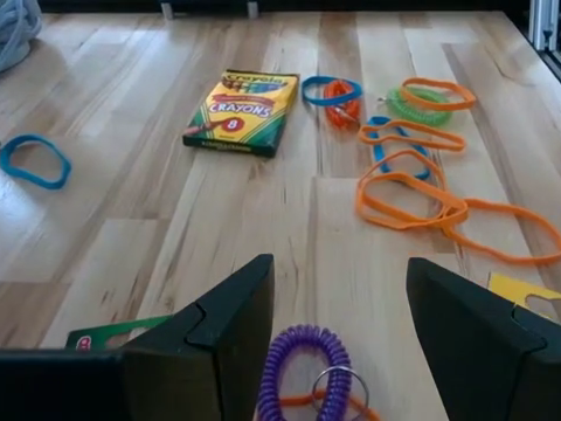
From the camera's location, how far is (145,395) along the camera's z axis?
40mm

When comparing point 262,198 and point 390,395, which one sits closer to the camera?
point 390,395

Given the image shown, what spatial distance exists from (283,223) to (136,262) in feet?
0.30

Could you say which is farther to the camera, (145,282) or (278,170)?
(278,170)

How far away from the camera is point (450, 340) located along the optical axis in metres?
0.08

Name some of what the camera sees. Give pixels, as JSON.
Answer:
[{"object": "purple coiled band", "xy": [303, 368]}]

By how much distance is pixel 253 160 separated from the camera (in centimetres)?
28.4

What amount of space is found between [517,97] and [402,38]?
0.484 feet

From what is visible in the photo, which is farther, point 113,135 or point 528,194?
point 113,135

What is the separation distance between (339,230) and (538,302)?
112 mm

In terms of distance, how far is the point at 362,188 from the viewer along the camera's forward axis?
24.9cm

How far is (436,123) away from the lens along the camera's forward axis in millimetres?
296

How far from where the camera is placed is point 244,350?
0.07 meters

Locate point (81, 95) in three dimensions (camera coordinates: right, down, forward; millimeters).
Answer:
(-185, -107, 364)

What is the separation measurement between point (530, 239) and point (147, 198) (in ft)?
0.81

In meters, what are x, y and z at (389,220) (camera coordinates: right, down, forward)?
(0.069, 0.006, 0.234)

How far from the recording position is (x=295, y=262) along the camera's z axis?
0.722 ft

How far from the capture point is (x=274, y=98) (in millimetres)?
315
